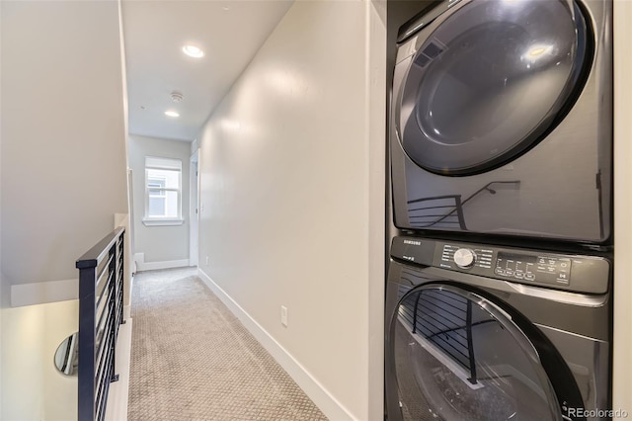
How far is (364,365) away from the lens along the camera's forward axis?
107 centimetres

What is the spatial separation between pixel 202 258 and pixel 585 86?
4.13 metres

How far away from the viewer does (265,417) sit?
4.39 feet

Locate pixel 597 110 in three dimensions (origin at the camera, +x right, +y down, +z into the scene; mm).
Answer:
(584, -208, 554)

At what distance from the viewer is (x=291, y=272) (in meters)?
1.66

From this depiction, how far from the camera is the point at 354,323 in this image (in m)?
1.15

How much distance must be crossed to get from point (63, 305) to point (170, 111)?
8.00 ft

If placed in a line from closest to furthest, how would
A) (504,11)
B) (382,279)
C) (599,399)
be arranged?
(599,399)
(504,11)
(382,279)

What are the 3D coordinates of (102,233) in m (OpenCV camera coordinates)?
(-1.71, 0.19, 2.14)

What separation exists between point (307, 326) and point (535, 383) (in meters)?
1.07

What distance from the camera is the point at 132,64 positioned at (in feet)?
7.72

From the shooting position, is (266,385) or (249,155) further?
(249,155)

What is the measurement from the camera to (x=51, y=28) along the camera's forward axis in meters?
1.46

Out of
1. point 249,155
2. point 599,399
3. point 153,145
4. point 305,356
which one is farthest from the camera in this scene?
point 153,145

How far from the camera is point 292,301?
1.65 meters

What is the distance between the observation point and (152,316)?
2.61 meters

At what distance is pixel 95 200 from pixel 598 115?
8.79 ft

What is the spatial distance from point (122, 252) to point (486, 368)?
2.44 meters

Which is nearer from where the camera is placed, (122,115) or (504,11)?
(504,11)

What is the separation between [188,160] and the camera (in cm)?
497

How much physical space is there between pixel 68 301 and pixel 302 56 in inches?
122

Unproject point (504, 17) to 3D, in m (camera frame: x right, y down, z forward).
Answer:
(0.47, -0.49, 0.67)

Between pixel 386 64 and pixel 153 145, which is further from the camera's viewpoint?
pixel 153 145
